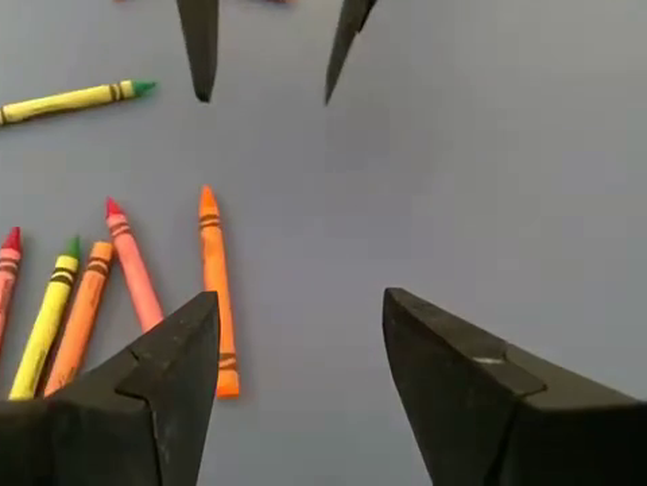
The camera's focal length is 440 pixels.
Determine the left-right offset of the red crayon at <4, 276> from the fingertips. No need to be exact. Use a full sentence. -> The lateral move that lines the hand up with the red crayon at <4, 276> is 0.11 meters to the left.
Is the orange crayon at <210, 218> inside 0.041 meters of the manipulator's finger tips? Reply YES or NO. -> NO
how much left or right till im lined up with the yellow crayon at <76, 100>
No need to be exact. Use a full sentence. -> Measured left/right from the fingertips, the yellow crayon at <76, 100> sits 0.11 meters to the left.
